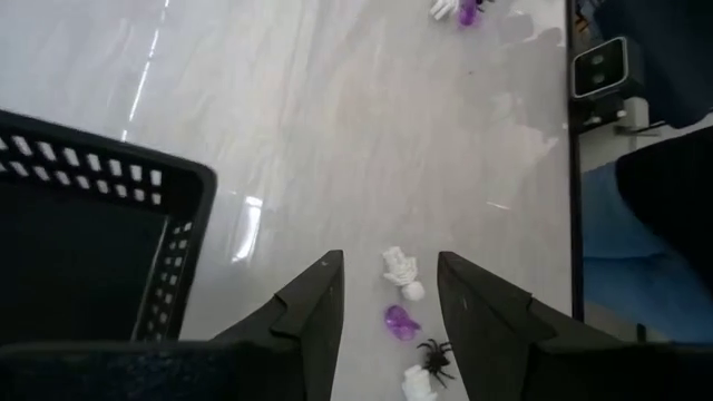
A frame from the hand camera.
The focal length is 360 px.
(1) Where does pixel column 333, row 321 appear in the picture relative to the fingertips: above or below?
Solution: Below
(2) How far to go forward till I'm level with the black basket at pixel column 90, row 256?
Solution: 4.3 cm
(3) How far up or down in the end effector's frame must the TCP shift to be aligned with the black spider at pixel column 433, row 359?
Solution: Down: 11.3 cm
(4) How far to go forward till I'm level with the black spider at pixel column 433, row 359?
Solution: 8.2 cm
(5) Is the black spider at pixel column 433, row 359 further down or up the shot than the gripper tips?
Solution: Down
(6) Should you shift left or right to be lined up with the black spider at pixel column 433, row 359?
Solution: Right
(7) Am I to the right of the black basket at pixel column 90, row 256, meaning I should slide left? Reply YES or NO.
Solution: YES
